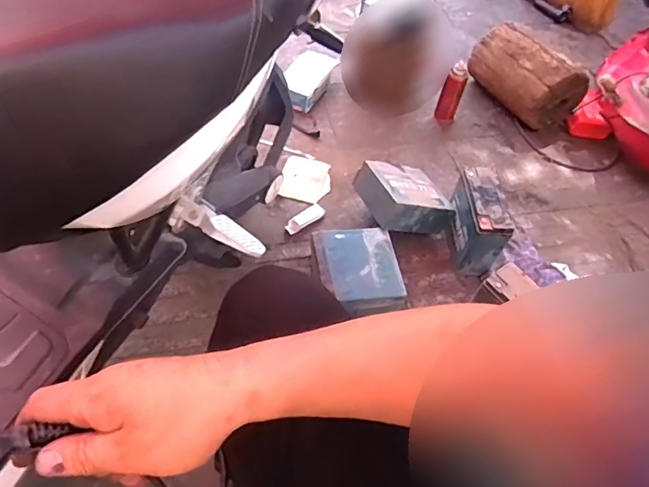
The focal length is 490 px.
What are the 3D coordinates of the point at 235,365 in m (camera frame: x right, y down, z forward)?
(-0.058, 0.080, 0.319)

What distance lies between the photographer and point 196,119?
0.490 m

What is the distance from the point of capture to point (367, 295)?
1.001 metres

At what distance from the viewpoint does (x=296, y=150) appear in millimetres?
1344

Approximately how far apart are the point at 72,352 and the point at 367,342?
0.450 metres

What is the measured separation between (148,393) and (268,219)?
88.5 centimetres

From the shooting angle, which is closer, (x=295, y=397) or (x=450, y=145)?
(x=295, y=397)

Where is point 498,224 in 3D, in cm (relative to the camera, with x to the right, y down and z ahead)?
(35.6, -3.8, 102.2)

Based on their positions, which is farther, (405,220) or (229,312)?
(405,220)

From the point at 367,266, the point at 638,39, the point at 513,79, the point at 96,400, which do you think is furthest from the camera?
the point at 638,39

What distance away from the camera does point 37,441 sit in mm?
306

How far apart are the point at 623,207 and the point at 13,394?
4.813 feet

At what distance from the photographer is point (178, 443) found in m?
0.301

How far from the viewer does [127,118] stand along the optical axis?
480 mm

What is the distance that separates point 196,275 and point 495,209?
0.650 meters

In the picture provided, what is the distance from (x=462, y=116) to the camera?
1.561 m

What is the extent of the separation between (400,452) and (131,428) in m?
0.213

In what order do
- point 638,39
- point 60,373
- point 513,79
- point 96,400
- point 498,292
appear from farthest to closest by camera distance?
point 638,39, point 513,79, point 498,292, point 60,373, point 96,400

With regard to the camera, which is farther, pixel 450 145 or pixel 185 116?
pixel 450 145

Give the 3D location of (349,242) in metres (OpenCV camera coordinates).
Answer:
(0.053, -0.002, 1.066)

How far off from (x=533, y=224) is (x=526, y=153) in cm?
28.7

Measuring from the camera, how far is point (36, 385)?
22.98 inches

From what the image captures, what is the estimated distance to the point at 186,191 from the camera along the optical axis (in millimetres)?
653
